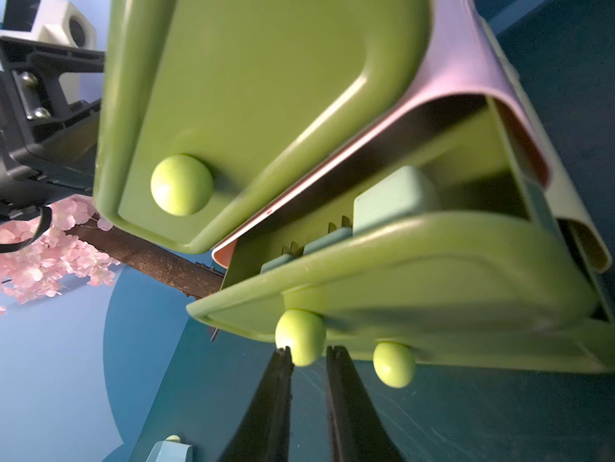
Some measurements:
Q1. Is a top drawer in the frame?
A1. Yes.

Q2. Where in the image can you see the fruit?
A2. Not in this picture.

